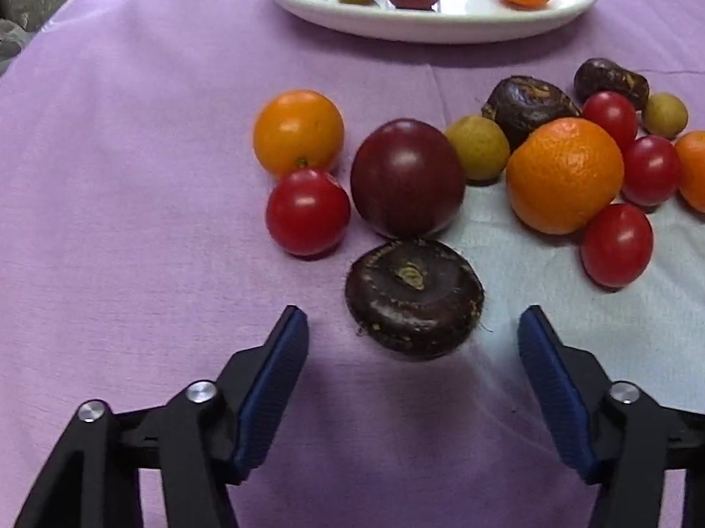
Given that the purple cloth @ x=92, y=176 won't move, must the white plate @ x=575, y=7 go left or right to reach it?
1) left 2) right
-> 1
If the robot picked up the dark flat fruit @ x=415, y=300, which horizontal direction would it need to carry it to reach the white plate @ x=575, y=7?
1) right 2) left
-> 1
Toward which side of the frame must the purple cloth @ x=92, y=176 be moved to get to the plum? Pick left or right.
1) right 2) left
-> 1
Considering only width, is the plum too wide to pass between fingers opened to 0.05 meters?
1) No 2) Yes
-> 1
Is the 0.069 meters finger gap wide enough to fit the dark flat fruit @ x=415, y=300?
1) Yes 2) No
-> 1
To get to the dark flat fruit @ x=415, y=300, which way along the depth axis does the white plate @ x=575, y=7 move, closer to the camera or farther from it?
1) farther 2) closer
-> 2
Would getting the plum to the white plate @ x=575, y=7 involve moving it closer to the camera or farther from the camera?
1) farther 2) closer
-> 1
